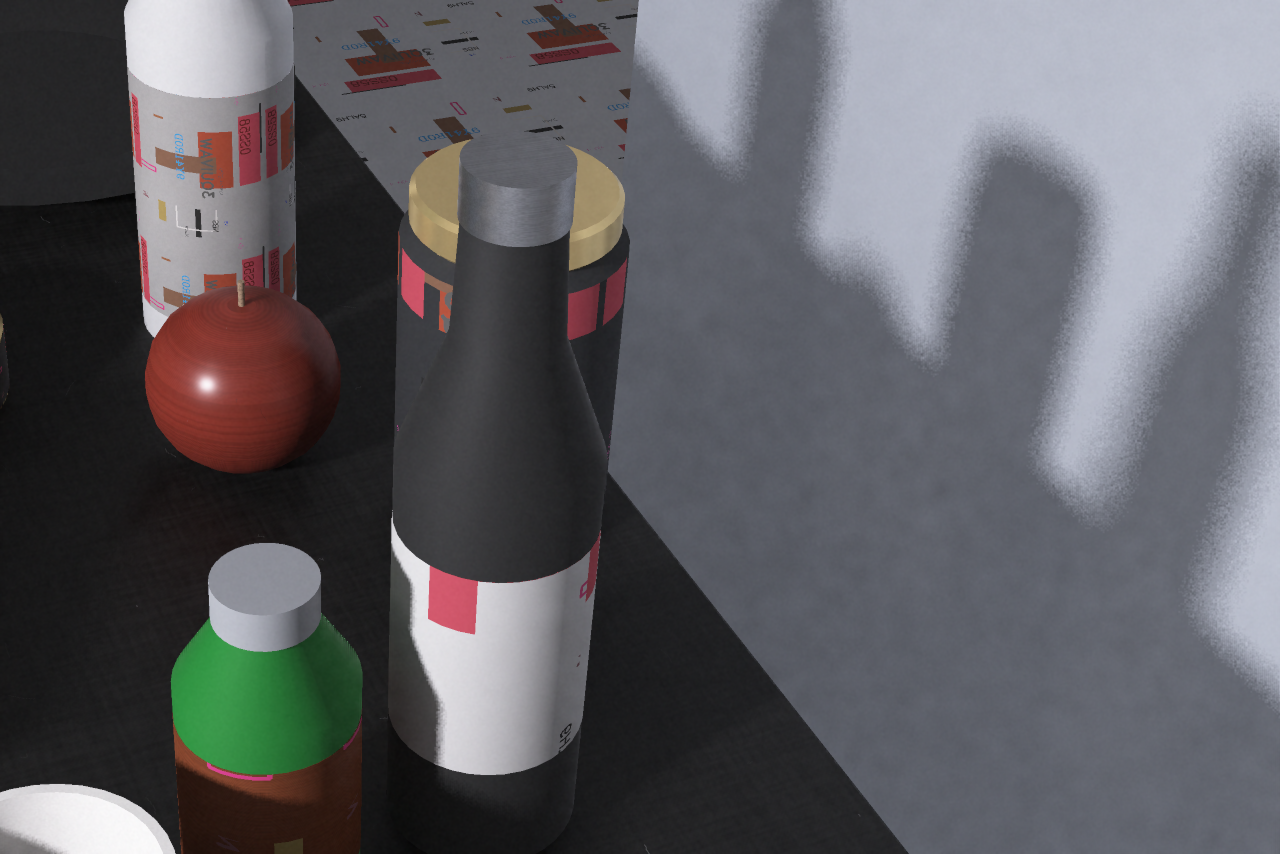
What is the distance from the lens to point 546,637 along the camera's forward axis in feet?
1.926

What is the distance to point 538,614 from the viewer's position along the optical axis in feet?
1.902

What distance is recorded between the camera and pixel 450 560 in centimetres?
56.7

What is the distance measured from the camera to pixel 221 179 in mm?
795

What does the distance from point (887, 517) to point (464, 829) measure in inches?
25.06

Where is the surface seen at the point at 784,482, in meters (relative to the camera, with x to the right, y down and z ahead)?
(0.093, 0.036, 1.332)

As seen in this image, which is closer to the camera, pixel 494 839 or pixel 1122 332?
pixel 494 839

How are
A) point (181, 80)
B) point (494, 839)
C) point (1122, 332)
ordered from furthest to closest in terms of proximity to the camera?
point (1122, 332) → point (181, 80) → point (494, 839)

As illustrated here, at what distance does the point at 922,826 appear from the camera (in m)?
1.268

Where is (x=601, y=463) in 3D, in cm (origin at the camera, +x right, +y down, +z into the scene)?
(-1.1, 1.0, 57.4)

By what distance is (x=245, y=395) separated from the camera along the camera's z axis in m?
0.740

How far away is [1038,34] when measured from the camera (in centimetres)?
100.5

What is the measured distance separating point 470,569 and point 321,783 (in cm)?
7.4

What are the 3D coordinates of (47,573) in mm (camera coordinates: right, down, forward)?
(-209, 52, 727)

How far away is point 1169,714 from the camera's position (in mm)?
1027

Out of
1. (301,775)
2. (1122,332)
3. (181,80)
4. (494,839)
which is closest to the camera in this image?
(301,775)

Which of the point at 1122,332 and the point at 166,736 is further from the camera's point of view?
the point at 1122,332

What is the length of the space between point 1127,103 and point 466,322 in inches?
20.19

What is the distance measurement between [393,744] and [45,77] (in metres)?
0.516

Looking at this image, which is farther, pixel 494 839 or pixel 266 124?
pixel 266 124

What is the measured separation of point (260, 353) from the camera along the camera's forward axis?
29.24 inches

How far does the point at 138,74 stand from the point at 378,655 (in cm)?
24.4

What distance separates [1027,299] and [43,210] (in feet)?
1.593
